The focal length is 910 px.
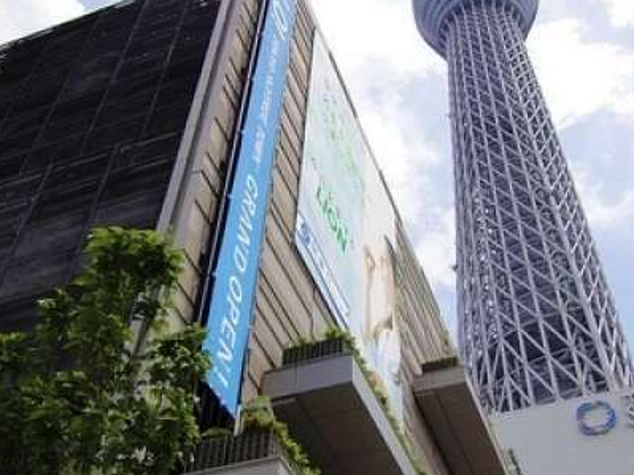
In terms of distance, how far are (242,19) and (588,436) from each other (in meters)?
30.7

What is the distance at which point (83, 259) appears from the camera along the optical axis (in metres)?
16.8

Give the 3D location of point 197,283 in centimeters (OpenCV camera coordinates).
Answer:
(-200, 77, 1535)

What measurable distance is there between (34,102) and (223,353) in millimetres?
11339

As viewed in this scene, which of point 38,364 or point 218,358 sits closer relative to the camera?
point 38,364

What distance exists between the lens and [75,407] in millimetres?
7885

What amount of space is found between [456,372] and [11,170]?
12191mm

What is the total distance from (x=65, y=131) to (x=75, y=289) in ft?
20.5

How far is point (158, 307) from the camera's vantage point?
339 inches

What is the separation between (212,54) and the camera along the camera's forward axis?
67.2 ft

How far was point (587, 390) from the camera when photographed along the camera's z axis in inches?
3035

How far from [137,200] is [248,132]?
2.88 meters

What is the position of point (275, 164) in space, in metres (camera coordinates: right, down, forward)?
(-0.90, -1.59, 19.88)

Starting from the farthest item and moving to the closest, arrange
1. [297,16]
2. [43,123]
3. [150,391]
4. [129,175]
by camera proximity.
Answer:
[297,16] > [43,123] > [129,175] > [150,391]

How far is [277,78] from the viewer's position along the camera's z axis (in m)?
21.9

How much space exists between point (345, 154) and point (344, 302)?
224 inches

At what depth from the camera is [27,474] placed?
769 cm

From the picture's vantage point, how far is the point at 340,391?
1584 centimetres

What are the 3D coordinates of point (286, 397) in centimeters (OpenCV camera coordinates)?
(-52, 280, 1594)

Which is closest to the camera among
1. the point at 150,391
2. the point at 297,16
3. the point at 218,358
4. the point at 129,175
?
the point at 150,391

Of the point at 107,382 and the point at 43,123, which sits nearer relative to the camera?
the point at 107,382

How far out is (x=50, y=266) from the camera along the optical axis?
56.1ft

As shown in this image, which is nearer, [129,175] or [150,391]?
[150,391]
